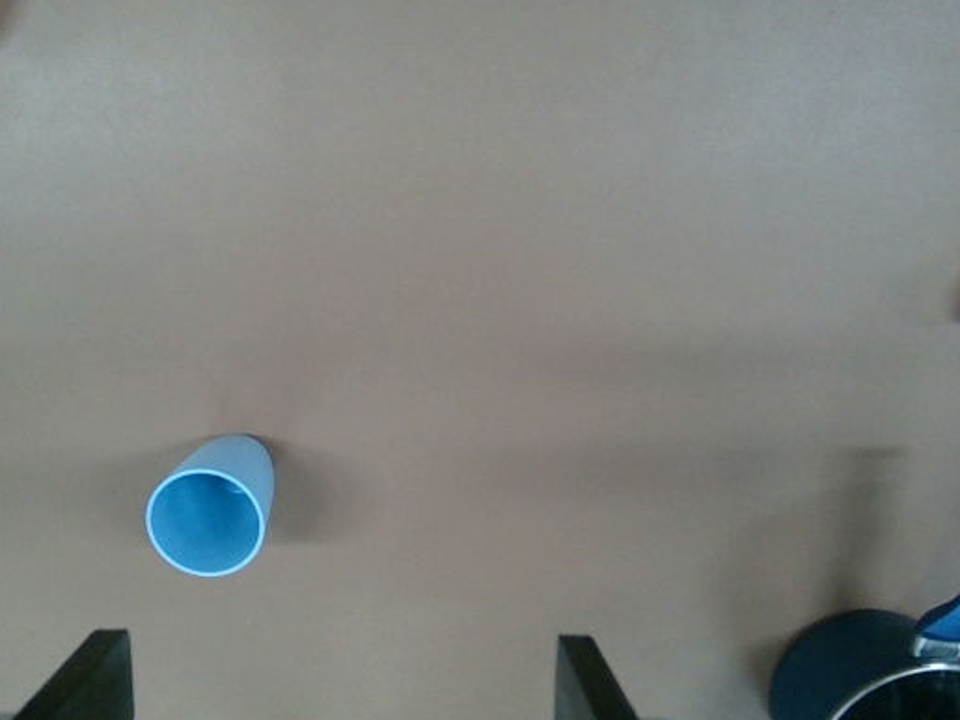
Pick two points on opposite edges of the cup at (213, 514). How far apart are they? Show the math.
Real size ≈ 10.4 cm
Edge pixels: (167, 560), (270, 458)
Size in the image = √((270 - 167)² + (560 - 458)²) = 145 px
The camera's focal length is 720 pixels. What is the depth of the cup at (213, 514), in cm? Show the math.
Distance = focal length · real size / size in the image = 720 · 10.4 / 145 = 51.6 cm
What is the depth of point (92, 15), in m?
0.49
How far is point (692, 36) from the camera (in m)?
0.49
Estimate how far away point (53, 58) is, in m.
0.50
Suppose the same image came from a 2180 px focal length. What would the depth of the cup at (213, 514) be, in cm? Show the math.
Distance = focal length · real size / size in the image = 2180 · 10.4 / 145 = 156.4 cm
